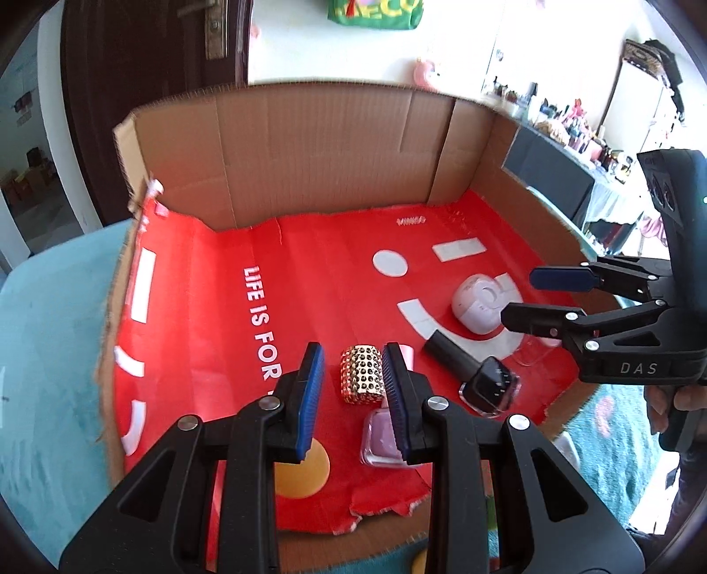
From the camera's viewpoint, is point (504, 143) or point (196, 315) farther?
point (504, 143)

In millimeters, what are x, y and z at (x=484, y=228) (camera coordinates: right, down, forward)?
(158, -63, 289)

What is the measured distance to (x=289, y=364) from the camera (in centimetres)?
16.8

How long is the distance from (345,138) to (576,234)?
0.763ft

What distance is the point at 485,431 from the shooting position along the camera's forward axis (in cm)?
6.4

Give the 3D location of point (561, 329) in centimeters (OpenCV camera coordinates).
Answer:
(11.2, 2.6, 11.1)

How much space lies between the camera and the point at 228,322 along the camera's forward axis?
0.180m

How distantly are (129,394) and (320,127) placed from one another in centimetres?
23.0

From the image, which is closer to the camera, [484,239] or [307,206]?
[307,206]

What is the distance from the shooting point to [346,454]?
0.444 ft

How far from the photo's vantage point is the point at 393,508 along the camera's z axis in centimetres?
10.3

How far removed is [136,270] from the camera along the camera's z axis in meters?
0.139

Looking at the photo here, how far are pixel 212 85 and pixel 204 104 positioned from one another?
59.0cm

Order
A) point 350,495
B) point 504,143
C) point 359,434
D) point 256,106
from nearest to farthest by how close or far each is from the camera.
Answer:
point 350,495 < point 359,434 < point 256,106 < point 504,143

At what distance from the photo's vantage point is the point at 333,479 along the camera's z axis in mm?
124

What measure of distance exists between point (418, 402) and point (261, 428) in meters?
0.047

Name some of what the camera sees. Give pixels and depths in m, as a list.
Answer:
- studded gold case [363, 374]: 0.145 m
- orange disc [303, 473]: 0.112 m
- cardboard box [309, 146]: 0.209 m

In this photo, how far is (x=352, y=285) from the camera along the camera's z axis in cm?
21.6
